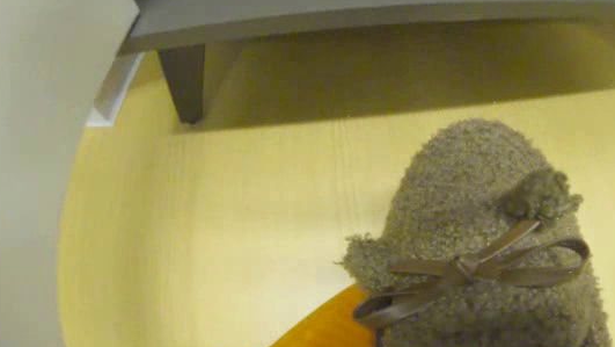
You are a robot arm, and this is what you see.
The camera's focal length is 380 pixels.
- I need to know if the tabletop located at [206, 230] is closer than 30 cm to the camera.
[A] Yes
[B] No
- [A]
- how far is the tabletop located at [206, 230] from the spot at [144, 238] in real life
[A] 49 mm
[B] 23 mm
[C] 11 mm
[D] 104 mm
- [A]
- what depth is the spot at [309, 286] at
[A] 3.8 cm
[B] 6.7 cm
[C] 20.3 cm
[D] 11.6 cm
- [C]
